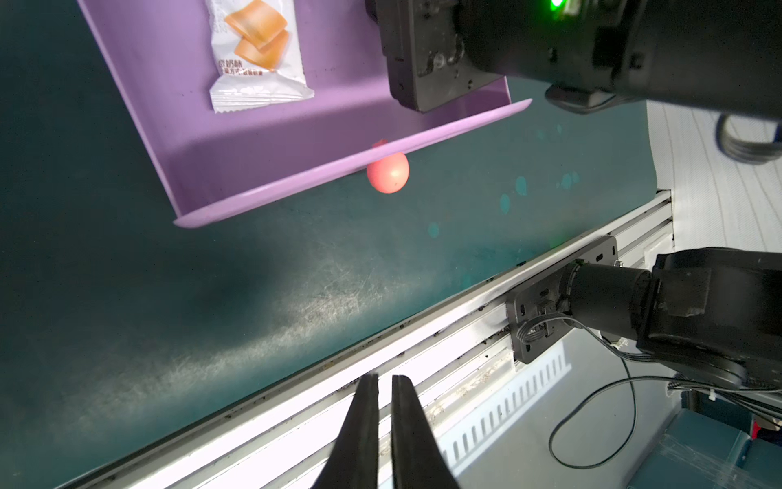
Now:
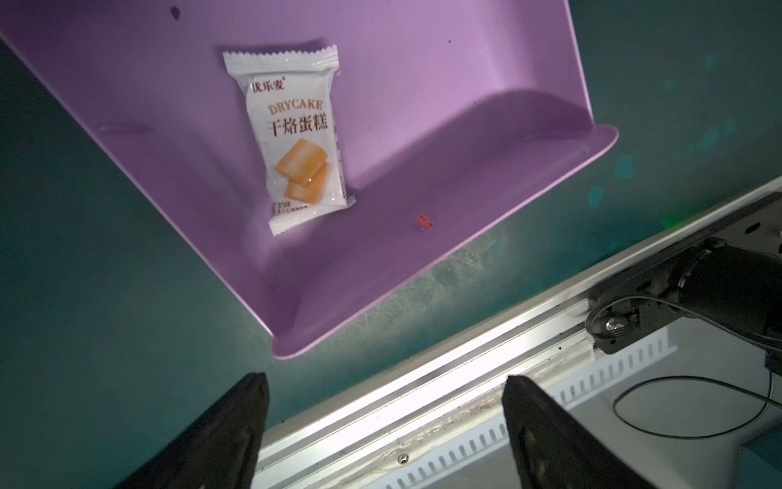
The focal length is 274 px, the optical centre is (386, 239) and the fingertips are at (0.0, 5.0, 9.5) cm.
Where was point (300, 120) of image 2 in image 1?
out of view
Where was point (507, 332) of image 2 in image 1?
[439, 332]
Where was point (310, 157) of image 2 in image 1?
[268, 20]
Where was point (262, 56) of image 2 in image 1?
out of view
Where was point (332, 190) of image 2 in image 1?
[291, 63]
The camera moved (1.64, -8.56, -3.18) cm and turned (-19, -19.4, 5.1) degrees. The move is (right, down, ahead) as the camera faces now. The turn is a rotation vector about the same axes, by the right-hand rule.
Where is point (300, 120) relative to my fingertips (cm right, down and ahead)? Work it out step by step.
In image 1: out of view, so can't triangulate
Depth by eye ≈ 14.5 cm
Right of the camera ≈ -4.5 cm
Down from the camera ≈ -5.9 cm
Offset = (right, down, depth) − fingertips = (-4.5, -5.9, 14.5) − (0.0, 5.0, 9.5) = (-4.5, -10.9, 5.0) cm
Between the fingers? no
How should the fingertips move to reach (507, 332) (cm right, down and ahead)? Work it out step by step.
In image 1: (439, 332)
Lens distortion: small
Corrected for the turn = (439, 332) rotated by (19, 19.4, -5.1) degrees = (546, 233)
Parallax in y = 233 − 332 = -99 px
Pixels from centre = 233 − 239 = -6 px
Depth = (focal length × move down − pixels from centre × move ahead) ÷ parallax = (274 × (-8.56) − (-6) × (-3.18)) ÷ (-99) = (-2345.44 − 19.08) ÷ (-99) = -2364.52 ÷ (-99) = 23.9 cm
Right of the camera ≈ 10.6 cm
Down from the camera ≈ 7.6 cm
Offset = (right, down, depth) − fingertips = (10.6, 7.6, 23.9) − (0.0, 5.0, 9.5) = (10.6, 2.6, 14.4) cm
Between the fingers? no
